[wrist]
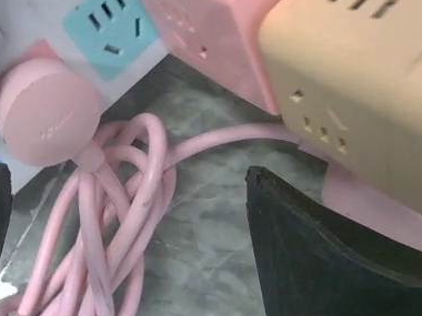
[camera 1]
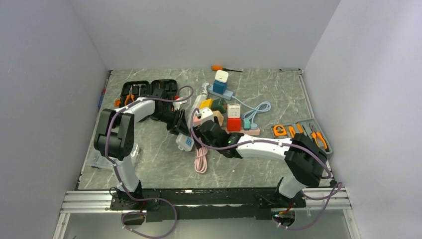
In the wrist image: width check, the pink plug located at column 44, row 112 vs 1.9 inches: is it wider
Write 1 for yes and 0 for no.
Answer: 0
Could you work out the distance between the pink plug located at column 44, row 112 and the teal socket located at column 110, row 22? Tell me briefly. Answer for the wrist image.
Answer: They're about 1.6 inches apart.
